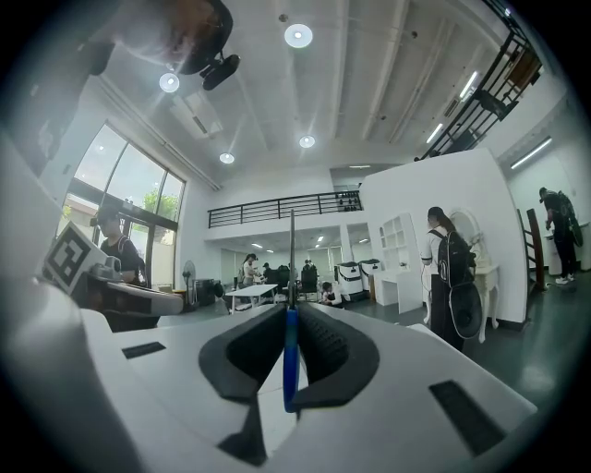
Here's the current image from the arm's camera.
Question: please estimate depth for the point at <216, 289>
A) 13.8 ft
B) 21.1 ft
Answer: A

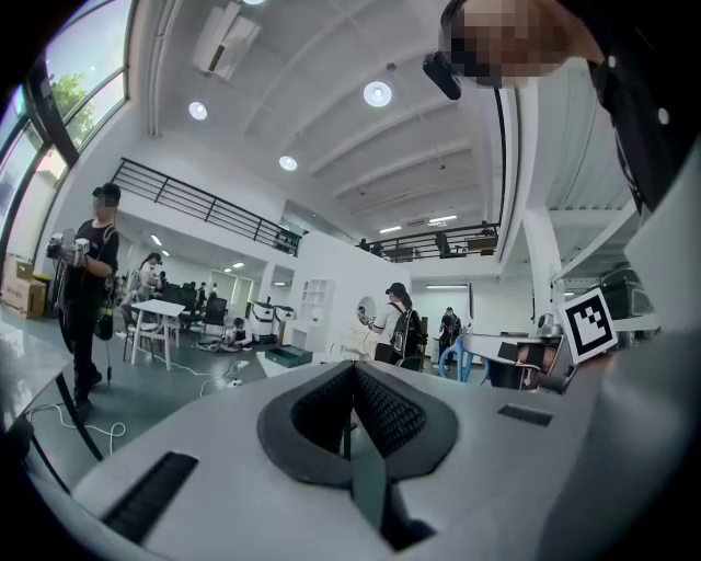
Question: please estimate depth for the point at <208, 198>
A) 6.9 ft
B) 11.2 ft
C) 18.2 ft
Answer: B

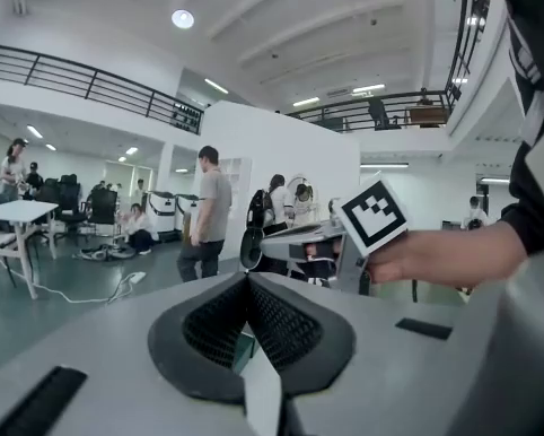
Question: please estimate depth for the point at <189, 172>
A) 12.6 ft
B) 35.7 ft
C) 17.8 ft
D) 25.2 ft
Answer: D

